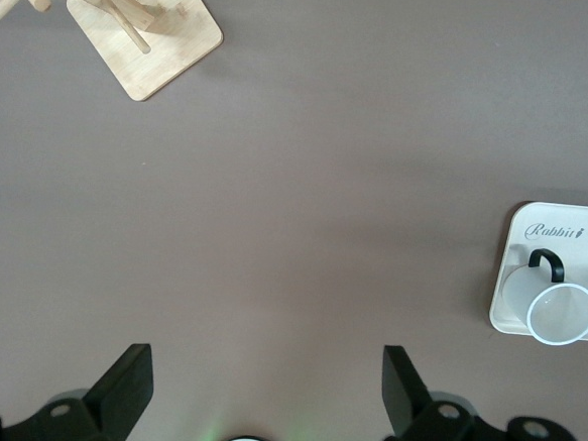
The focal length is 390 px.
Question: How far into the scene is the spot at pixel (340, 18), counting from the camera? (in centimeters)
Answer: 53.2 centimeters

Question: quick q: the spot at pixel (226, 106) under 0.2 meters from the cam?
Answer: No

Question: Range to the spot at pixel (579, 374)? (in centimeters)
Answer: 66.6 centimeters

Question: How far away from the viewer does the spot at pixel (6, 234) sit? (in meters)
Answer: 0.626 meters

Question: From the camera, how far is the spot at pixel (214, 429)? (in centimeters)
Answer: 71.5 centimeters

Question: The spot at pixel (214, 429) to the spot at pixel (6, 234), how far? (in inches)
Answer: 19.3 inches

